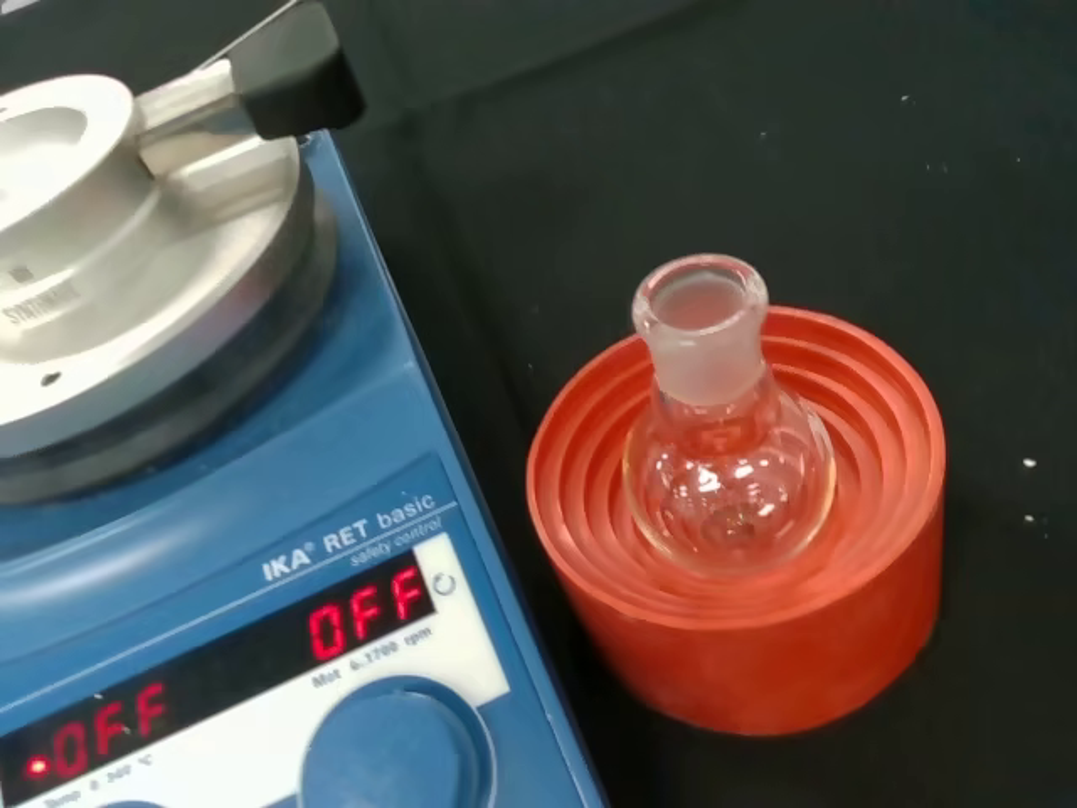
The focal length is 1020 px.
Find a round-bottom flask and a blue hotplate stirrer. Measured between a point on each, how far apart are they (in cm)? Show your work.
Round-bottom flask: pixel (722, 443), depth ~ 22.2 cm
Blue hotplate stirrer: pixel (234, 554), depth ~ 24.1 cm
Difference in the image plane ~ 11.4 cm
Depth difference = 24.1 - 22.2 = 1.9 cm
Total distance = sqrt(difference in the image plane**2 + depth difference**2) = sqrt(11.4**2 + 1.9**2) = 11.6 cm
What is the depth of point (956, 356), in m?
0.299
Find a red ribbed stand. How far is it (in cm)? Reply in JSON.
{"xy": [739, 623], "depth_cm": 20.5}
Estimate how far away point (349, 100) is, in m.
0.268
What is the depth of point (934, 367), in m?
0.298
